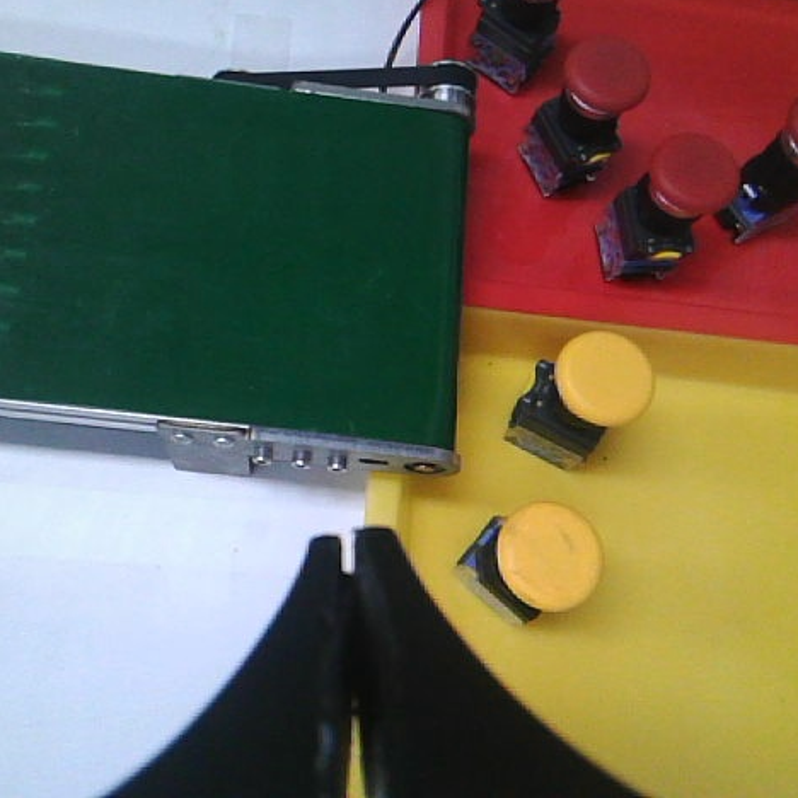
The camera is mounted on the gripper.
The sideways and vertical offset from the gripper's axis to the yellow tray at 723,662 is 15.6 centimeters right and 17.3 centimeters down.
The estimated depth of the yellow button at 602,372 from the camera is 32.0 centimeters.
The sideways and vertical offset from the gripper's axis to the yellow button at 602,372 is 9.3 centimeters right and 4.3 centimeters down.
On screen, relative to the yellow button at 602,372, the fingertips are lower.
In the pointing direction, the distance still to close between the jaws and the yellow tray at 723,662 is 19.7 centimeters.
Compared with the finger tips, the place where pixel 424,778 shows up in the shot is lower.
